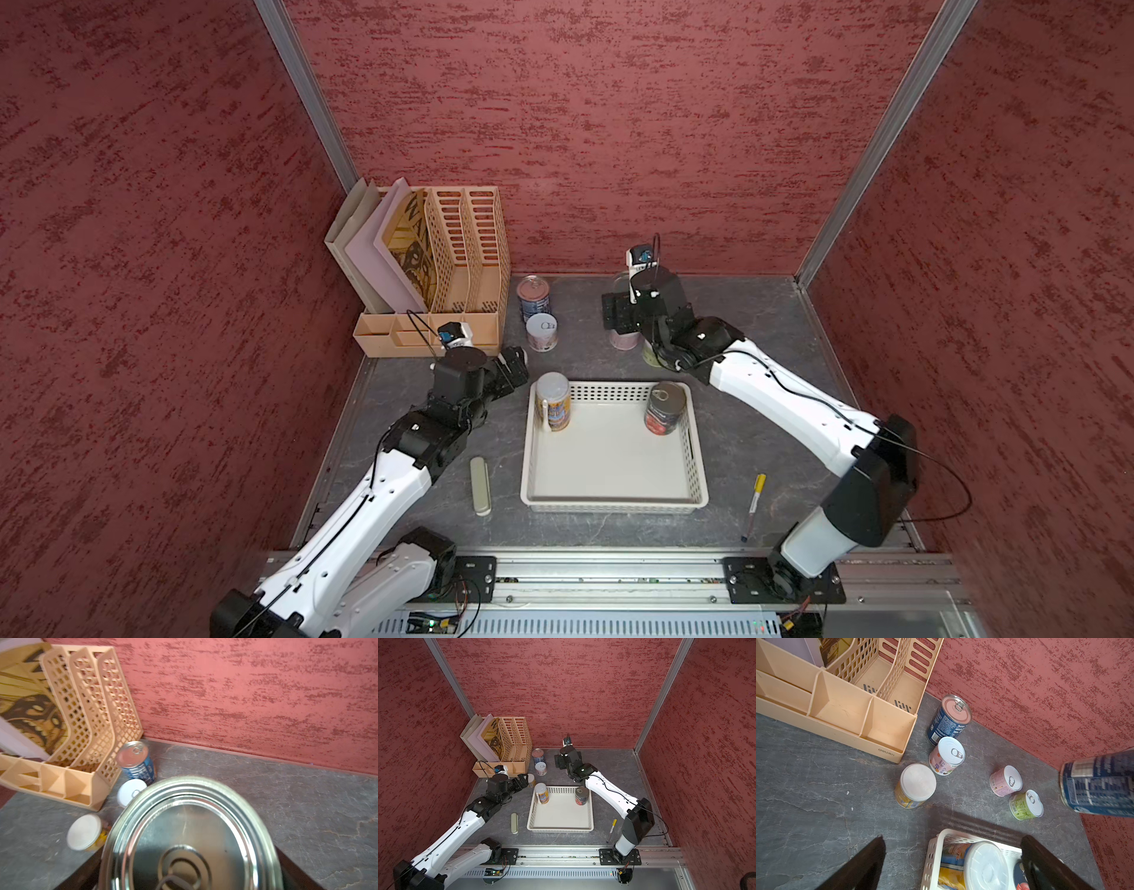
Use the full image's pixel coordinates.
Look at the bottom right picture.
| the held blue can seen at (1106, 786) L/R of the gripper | right |
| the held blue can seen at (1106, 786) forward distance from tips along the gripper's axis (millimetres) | 87 |
